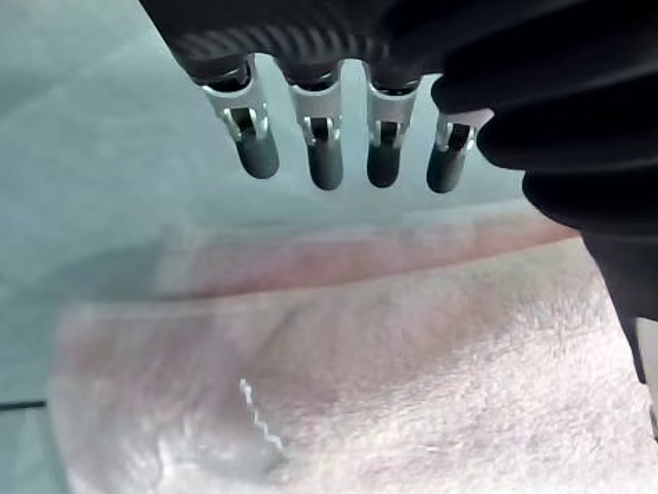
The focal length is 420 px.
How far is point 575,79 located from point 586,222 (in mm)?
23

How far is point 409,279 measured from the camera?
182mm

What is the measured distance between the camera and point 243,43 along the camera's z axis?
0.267ft

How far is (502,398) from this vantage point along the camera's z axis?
0.560 feet

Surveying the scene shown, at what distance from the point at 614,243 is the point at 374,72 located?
71mm

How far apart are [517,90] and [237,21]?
4.9 centimetres

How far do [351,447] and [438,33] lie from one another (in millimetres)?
169

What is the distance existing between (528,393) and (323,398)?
89mm

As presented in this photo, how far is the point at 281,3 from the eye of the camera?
68 mm

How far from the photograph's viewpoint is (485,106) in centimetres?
6.1

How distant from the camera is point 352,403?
0.592 ft

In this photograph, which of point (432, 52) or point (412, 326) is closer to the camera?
point (432, 52)

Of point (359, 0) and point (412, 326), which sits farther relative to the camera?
point (412, 326)

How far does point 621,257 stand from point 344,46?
0.189 feet

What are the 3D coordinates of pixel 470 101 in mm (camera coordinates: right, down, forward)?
(21, -22, 62)

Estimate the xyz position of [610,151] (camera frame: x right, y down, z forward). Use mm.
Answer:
(36, -12, 51)

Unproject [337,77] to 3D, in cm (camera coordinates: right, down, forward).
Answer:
(0.3, -4.9, 12.1)

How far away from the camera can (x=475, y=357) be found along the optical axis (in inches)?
6.79

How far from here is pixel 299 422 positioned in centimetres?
18.6

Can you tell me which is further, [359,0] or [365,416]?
[365,416]

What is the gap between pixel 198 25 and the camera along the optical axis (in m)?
0.078
